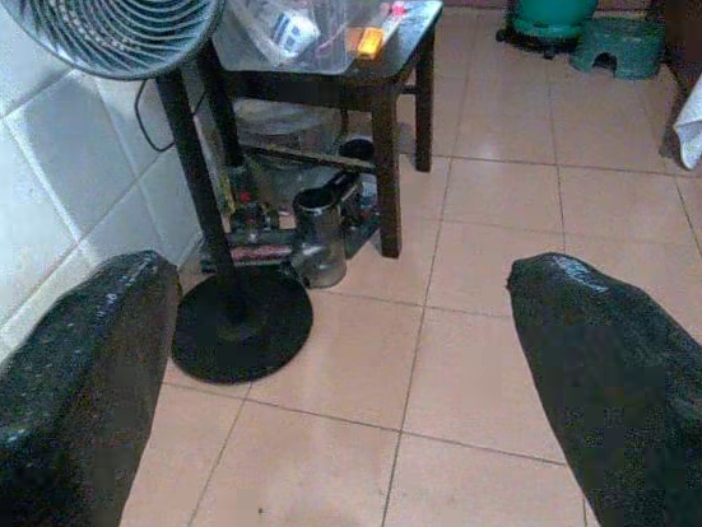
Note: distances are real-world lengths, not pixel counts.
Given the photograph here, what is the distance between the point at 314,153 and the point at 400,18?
0.312 m

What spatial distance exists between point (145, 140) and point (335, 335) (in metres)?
0.511

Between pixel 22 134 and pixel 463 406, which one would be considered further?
pixel 463 406

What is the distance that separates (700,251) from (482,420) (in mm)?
601

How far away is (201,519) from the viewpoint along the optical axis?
0.774 metres

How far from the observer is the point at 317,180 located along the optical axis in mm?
1100

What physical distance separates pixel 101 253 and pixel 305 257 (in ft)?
1.197

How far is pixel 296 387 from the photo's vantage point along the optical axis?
91.2cm

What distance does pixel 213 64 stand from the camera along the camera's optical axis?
87.5 cm

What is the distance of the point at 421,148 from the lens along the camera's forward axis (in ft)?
4.156

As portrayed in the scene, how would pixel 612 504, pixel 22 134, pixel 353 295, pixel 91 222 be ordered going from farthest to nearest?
pixel 353 295 → pixel 91 222 → pixel 22 134 → pixel 612 504

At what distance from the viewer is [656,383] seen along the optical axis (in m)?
0.064

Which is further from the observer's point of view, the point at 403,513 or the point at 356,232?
the point at 356,232

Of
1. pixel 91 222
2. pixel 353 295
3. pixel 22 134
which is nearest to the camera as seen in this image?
pixel 22 134

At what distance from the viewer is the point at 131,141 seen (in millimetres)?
911

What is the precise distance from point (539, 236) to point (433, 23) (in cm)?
49.3

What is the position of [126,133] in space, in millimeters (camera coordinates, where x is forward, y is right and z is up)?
(894, -396, 230)

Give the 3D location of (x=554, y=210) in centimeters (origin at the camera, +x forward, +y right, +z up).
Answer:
(117.2, 46.1, 12.0)

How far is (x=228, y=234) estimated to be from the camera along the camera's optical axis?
113.5 centimetres

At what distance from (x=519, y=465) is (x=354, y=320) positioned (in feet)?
1.253

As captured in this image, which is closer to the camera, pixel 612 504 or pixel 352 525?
pixel 612 504

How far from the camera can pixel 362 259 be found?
111.5 cm

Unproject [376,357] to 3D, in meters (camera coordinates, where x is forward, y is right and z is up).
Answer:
(0.945, 0.046, -0.171)
